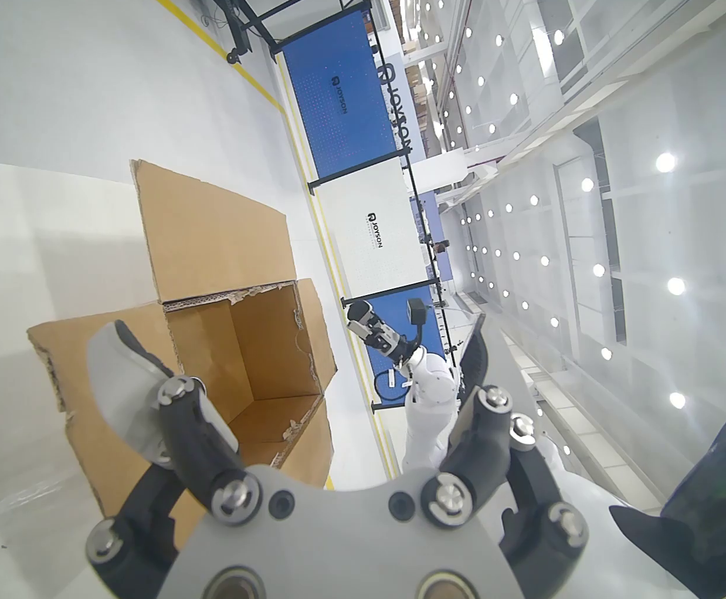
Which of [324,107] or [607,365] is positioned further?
[607,365]

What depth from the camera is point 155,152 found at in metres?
1.16

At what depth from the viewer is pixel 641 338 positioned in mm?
4319

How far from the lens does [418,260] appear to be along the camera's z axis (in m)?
3.10

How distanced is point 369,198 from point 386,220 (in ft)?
0.96

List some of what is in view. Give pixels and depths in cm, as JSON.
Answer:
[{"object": "open cardboard box", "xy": [213, 238], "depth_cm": 29.0}]

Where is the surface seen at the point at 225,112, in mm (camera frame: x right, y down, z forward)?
(-912, -1244, 1793)

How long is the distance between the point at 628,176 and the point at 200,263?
5750mm

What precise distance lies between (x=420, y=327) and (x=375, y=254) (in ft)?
8.71

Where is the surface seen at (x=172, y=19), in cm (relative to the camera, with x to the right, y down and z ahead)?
(-107.3, -159.9, 142.2)

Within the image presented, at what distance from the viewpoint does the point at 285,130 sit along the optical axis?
9.247ft

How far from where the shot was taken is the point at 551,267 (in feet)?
19.40

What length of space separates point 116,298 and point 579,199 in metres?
6.39

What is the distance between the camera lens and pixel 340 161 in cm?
300.3

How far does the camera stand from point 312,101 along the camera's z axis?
291.9 centimetres

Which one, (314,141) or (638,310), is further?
(638,310)

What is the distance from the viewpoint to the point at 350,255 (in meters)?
3.23
